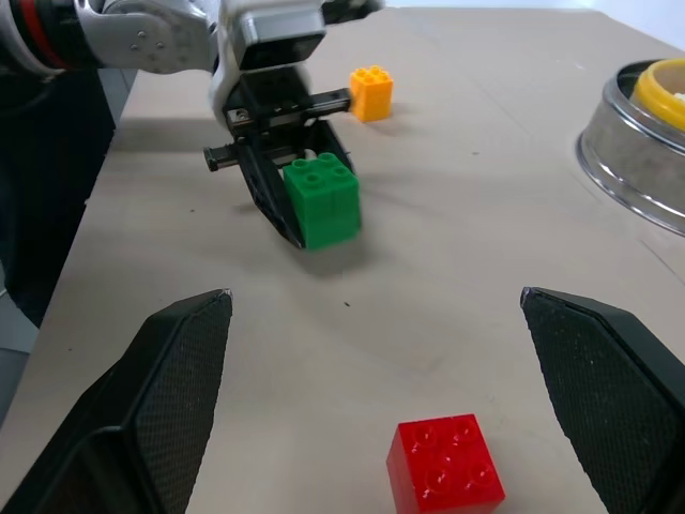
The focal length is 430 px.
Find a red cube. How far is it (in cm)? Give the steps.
Pixel: (445, 465)
Edge pixels: (389, 474), (494, 461)
Span in the image = sqrt((494 - 389)**2 + (474 - 461)**2) = 106 px
Actual span ~ 4.0 cm
Distance from the camera = focal length * actual span / span in the image = 430 * 4.0 / 106 = 16.2 cm
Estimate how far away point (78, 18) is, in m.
0.266
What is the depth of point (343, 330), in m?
0.225
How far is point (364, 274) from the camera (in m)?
0.252
